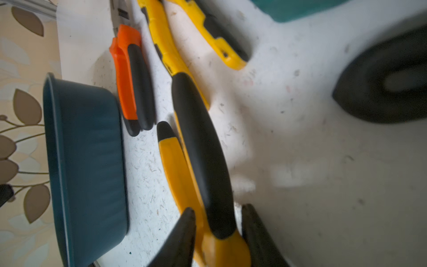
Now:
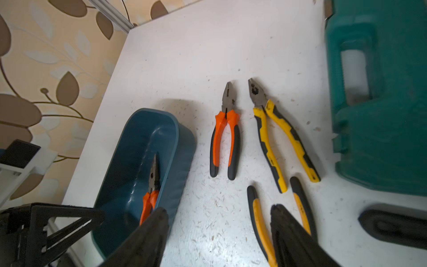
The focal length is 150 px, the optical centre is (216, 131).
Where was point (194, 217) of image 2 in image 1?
[139, 193]
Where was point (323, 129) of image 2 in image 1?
out of view
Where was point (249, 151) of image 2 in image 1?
[160, 77]
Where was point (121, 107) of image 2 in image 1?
hidden
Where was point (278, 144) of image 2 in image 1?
[186, 38]
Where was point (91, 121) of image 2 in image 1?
hidden
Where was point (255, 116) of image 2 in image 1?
[142, 10]
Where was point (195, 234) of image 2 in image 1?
[144, 213]
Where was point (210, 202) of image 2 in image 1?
[146, 169]
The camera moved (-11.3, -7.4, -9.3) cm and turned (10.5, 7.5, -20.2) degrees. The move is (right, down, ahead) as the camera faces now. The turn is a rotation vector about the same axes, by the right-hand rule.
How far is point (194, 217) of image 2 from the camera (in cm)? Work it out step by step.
In image 1: (139, 193)
Lens distortion: small, but non-square pixels can throw off triangulation
Estimated depth ≈ 25.9 cm
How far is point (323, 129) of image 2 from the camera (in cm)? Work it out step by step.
In image 1: out of view, so can't triangulate
Estimated depth ≈ 20.2 cm
